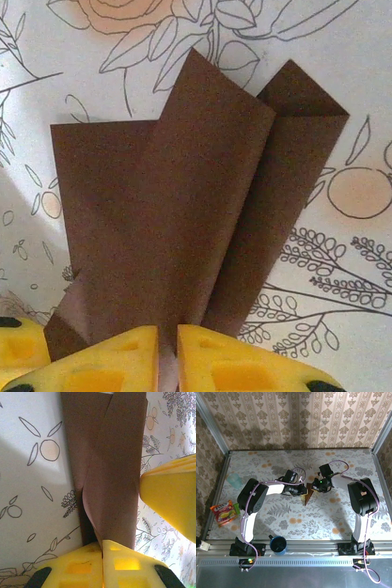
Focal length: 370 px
distance between the spot at 301,317 and the spot at 117,142 (metres) = 0.063
distance between the spot at 303,374 and the spot at 65,316 (metres) = 0.088
distance between the spot at 271,177 and the spot at 162,320 (metres) = 0.048
proximity winner the spot at 117,142 vs the spot at 65,316 = spot at 117,142
camera range to the spot at 271,177 (metres) = 0.080
distance from camera to the spot at 246,164 (metres) = 0.079
the spot at 162,320 distance from viewpoint (metres) = 0.098
